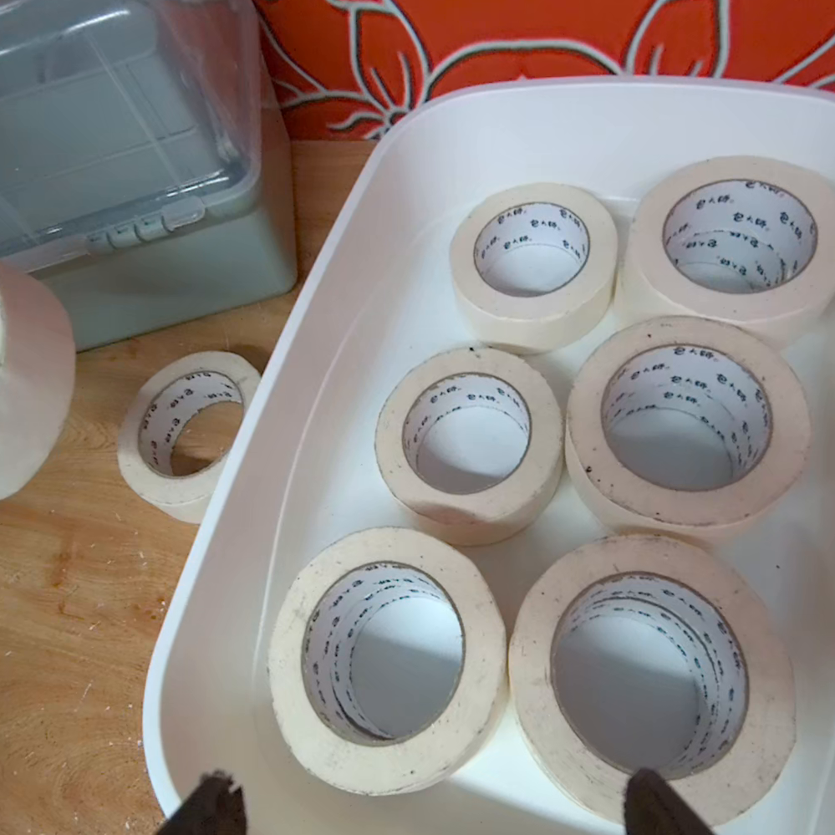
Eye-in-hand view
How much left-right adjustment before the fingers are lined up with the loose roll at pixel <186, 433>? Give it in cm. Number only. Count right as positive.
-19.5
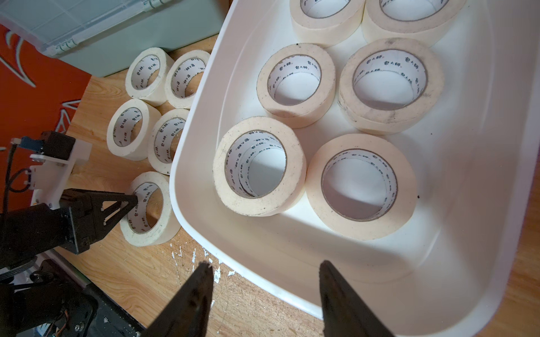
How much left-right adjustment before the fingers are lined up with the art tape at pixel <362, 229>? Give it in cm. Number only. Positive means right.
+8.5
